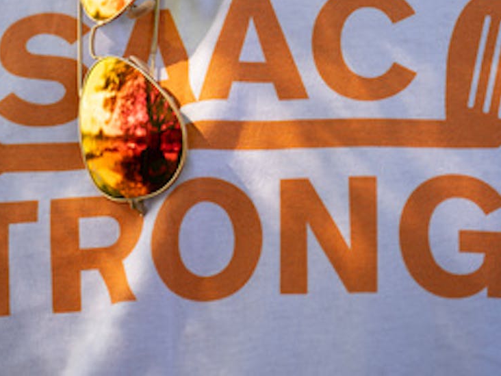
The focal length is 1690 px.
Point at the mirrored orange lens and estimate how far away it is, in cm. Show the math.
Pixel: (129, 131)
Edges: (107, 57), (147, 196)
Size in the image = √((147 - 107)² + (196 - 57)²) = 145 px
True size ≈ 5.9 cm
Distance from the camera = focal length · true size / size in the image = 1690 · 5.9 / 145 = 68.8 cm
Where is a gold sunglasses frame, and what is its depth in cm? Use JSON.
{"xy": [132, 61], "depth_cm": 70.2}
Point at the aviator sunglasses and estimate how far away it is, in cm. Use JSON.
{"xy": [129, 84], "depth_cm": 69.9}
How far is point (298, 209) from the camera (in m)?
0.692
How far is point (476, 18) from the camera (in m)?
0.706
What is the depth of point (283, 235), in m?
0.689
